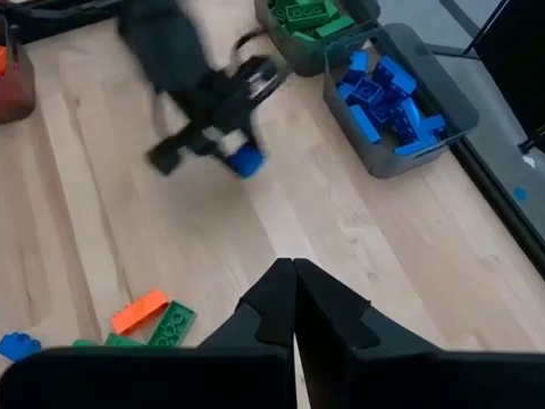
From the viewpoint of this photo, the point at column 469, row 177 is 53.3 cm away.
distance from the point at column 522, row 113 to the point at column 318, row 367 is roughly 179.8 cm
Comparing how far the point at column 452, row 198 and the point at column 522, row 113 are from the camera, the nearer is the point at column 452, row 198.
